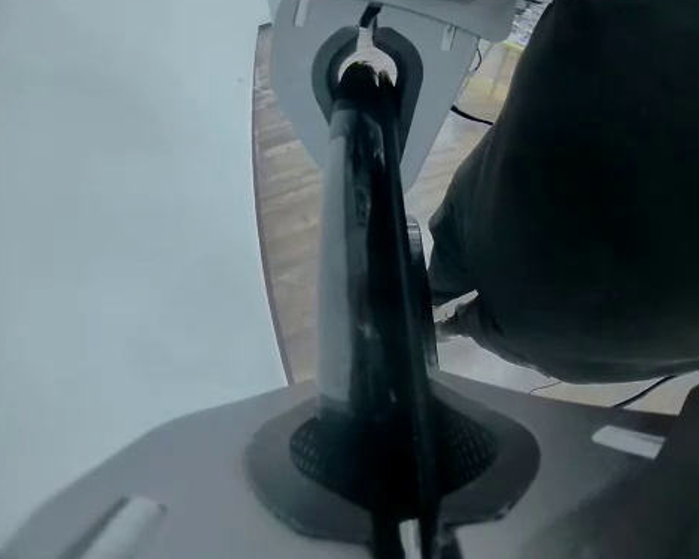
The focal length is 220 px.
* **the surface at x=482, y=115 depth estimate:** 138.4 centimetres.
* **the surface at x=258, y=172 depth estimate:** 136.5 centimetres.
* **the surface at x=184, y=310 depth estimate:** 51.3 centimetres.
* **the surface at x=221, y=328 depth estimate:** 64.1 centimetres.
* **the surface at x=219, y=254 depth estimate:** 74.7 centimetres.
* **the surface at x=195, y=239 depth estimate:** 63.2 centimetres.
